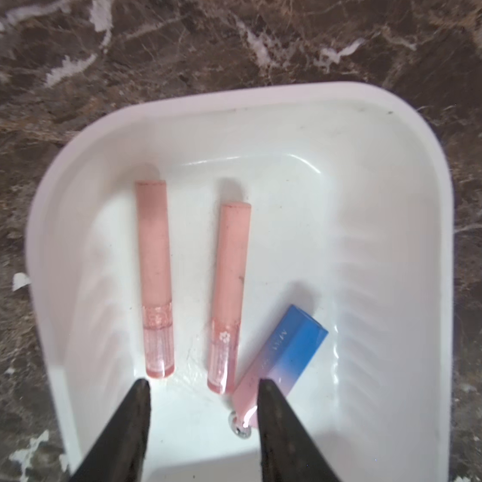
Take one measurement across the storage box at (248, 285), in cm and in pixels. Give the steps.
Physical size ≈ 16.6 cm
Edge pixels: (31, 285), (451, 285)
Apparent size = 451 - 31 = 420 px
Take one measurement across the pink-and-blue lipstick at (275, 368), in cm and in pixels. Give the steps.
Physical size ≈ 8.1 cm
Edge pixels: (234, 431), (311, 316)
Apparent size = √((311 - 234)² + (431 - 316)²) = 138 px
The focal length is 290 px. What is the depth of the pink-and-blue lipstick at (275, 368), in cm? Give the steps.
Depth = focal length · physical size / apparent size = 290 · 8.1 / 138 = 17.0 cm
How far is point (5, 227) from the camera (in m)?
0.158
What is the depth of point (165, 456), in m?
0.187
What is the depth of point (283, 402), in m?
0.081
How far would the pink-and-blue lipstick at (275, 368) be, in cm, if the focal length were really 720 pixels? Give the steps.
Depth = focal length · physical size / apparent size = 720 · 8.1 / 138 = 42.3 cm
